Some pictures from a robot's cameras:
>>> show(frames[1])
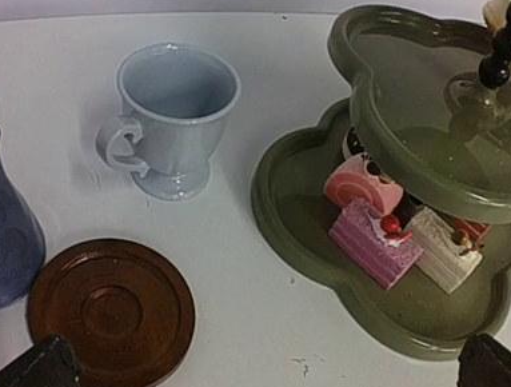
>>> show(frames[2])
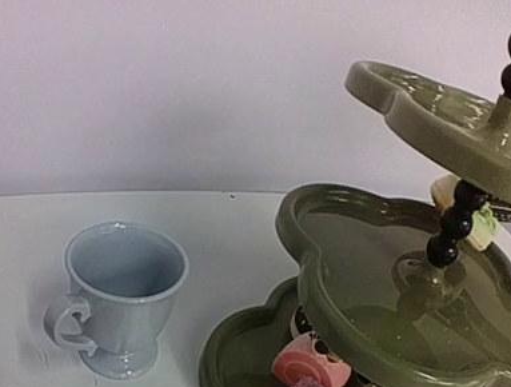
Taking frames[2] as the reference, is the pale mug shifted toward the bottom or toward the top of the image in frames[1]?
toward the top
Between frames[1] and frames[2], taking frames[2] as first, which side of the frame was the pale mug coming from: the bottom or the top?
the bottom
